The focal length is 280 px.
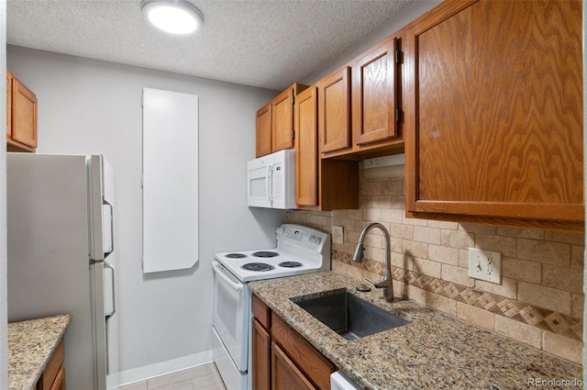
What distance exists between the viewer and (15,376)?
3.16 feet

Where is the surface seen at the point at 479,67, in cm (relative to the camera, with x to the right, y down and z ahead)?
(59, -41, 91)

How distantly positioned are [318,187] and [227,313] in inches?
45.1

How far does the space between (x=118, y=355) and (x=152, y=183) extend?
134cm

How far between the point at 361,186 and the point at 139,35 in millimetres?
1740

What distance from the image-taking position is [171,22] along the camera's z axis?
1.62 metres

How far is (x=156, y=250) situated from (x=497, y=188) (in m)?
2.28

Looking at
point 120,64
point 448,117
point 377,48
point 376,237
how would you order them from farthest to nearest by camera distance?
1. point 120,64
2. point 376,237
3. point 377,48
4. point 448,117

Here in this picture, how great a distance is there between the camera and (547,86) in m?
0.76

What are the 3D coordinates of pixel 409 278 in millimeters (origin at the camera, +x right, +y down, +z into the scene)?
(632, 454, 1551)

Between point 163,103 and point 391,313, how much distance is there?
2.24 metres

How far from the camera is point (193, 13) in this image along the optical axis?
1553 mm

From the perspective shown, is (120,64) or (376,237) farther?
(120,64)

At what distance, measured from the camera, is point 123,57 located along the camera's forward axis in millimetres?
2113

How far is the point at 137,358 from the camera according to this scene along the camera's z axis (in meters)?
2.24

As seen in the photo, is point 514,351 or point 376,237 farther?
point 376,237

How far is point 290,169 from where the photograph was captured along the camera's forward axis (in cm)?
206

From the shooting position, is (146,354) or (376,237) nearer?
(376,237)

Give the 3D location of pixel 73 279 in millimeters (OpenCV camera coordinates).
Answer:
(-1112, 427, 1442)

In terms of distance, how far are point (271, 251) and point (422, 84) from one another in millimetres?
1954

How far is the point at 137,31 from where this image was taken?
1.78m

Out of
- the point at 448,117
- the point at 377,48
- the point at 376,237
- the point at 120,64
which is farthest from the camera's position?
the point at 120,64

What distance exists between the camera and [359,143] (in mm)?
1465
